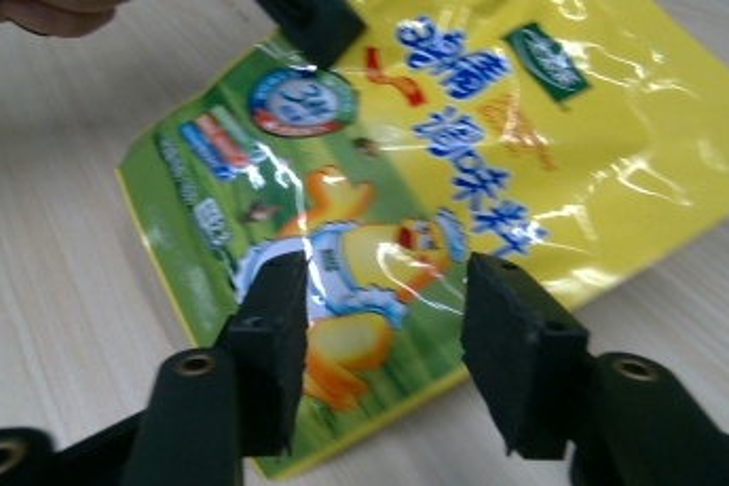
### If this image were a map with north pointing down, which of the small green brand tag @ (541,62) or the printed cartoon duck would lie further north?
the printed cartoon duck

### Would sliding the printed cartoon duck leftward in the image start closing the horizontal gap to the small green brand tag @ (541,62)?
no

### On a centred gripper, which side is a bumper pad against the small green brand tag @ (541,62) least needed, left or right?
left

